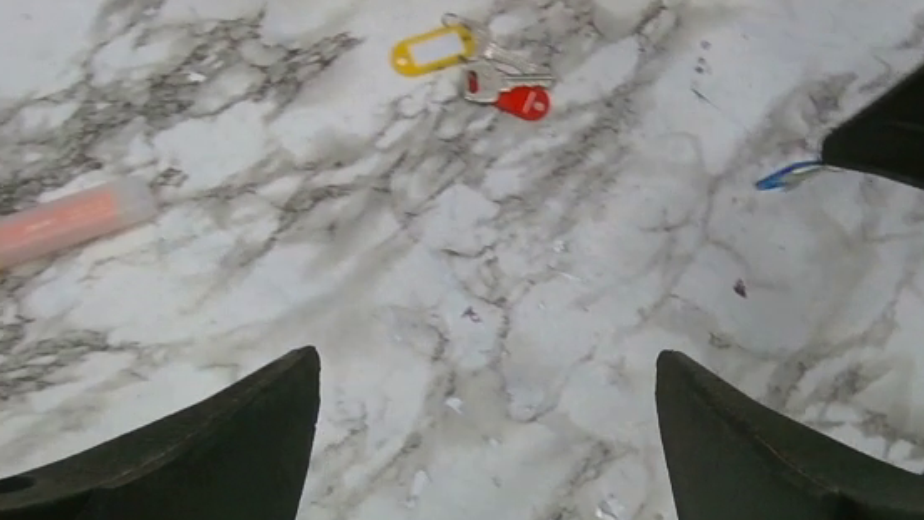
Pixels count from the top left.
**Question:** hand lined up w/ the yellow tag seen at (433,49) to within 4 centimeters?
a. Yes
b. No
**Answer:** b. No

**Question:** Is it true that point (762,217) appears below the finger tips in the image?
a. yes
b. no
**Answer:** b. no

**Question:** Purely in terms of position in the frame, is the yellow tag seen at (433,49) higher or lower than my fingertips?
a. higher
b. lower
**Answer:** a. higher

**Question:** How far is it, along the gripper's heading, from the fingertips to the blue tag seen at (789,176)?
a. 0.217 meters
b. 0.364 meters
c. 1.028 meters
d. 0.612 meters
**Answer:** a. 0.217 meters

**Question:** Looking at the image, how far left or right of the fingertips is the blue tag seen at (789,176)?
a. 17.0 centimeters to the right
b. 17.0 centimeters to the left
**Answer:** a. 17.0 centimeters to the right

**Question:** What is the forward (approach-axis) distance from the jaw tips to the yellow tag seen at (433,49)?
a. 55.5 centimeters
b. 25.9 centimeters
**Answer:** b. 25.9 centimeters

